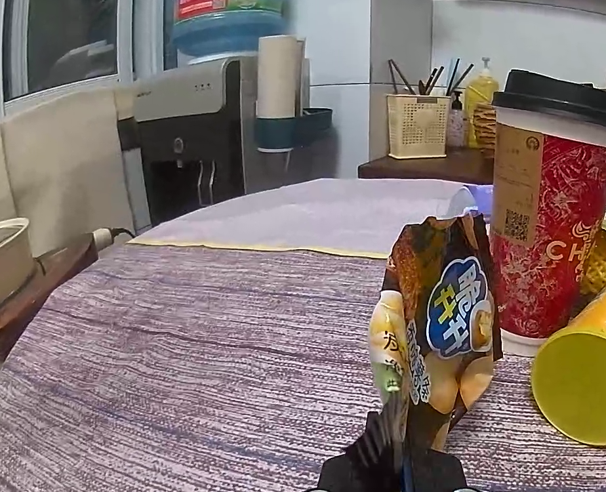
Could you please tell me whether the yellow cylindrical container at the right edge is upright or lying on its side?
Lying on its side
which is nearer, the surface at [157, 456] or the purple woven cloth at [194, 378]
the surface at [157, 456]
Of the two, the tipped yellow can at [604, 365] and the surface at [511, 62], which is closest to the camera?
the tipped yellow can at [604, 365]
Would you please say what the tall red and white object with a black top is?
A paper drink cup
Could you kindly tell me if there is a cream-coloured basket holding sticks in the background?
Yes, there is a cream-coloured basket holding sticks in the background.
